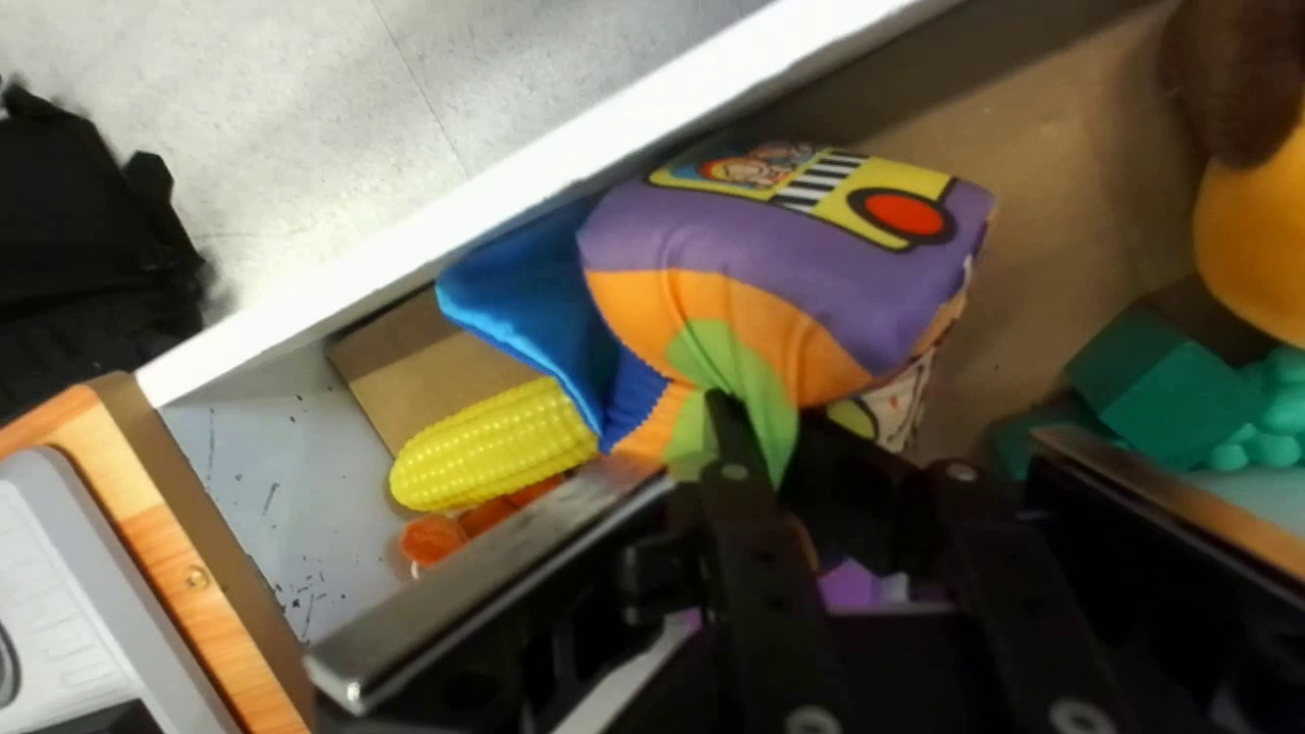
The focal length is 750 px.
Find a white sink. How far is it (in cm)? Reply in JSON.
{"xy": [612, 143], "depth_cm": 16.2}
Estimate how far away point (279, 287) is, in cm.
89.2
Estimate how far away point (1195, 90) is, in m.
0.164
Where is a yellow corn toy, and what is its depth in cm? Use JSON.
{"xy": [493, 442], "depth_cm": 24.4}
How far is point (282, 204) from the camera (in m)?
0.847
